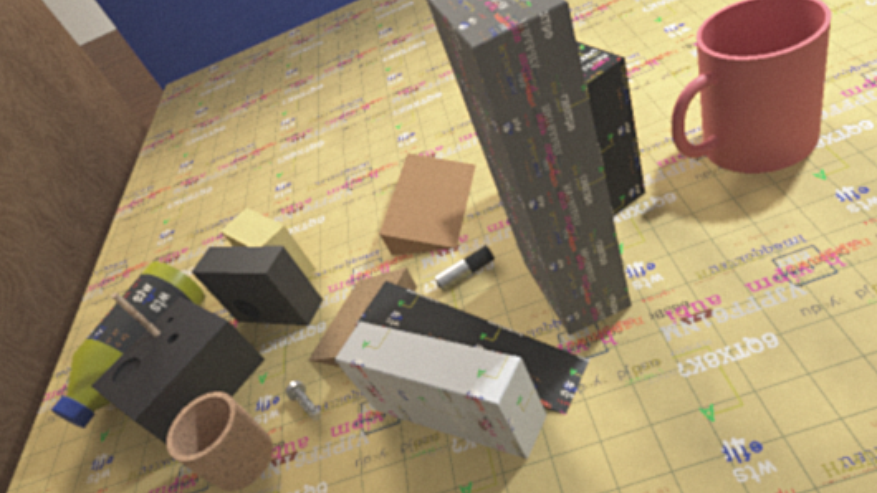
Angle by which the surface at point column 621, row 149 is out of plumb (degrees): 0
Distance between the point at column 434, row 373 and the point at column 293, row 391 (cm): 15.6
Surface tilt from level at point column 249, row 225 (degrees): 0
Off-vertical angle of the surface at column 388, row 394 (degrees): 0
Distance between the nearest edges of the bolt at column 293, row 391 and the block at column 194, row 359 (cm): 5.7
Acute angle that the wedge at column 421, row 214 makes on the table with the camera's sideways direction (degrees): 79
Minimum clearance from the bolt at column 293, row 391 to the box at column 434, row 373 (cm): 4.1
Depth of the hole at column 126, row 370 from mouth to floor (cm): 0.4
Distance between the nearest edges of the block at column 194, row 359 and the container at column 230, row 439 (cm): 3.0
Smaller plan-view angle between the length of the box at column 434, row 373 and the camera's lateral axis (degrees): 29
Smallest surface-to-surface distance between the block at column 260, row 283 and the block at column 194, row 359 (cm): 1.8
